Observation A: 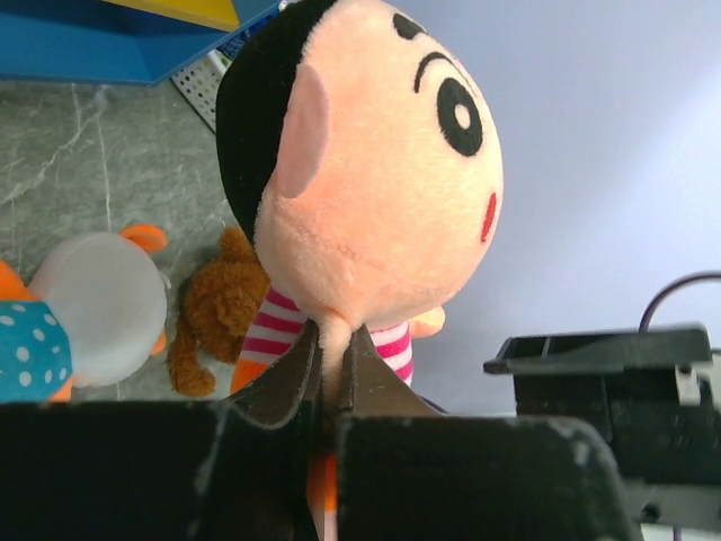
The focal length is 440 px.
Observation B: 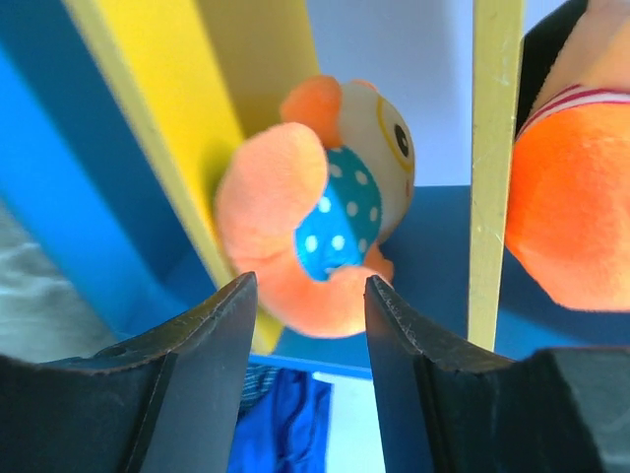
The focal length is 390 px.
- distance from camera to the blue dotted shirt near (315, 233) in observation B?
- 7.2 in.
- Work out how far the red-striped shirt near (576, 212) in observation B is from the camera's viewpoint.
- 5.4 in.
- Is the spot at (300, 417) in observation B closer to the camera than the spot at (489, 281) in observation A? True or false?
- True.
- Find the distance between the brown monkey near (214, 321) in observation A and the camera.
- 16.8 in.
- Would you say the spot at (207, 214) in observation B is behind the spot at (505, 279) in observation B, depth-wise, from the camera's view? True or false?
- False.
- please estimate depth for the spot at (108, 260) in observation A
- 12.6 in.
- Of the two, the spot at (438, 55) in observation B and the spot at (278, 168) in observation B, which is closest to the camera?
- The spot at (278, 168) in observation B.
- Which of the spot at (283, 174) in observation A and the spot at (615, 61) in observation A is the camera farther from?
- The spot at (615, 61) in observation A.
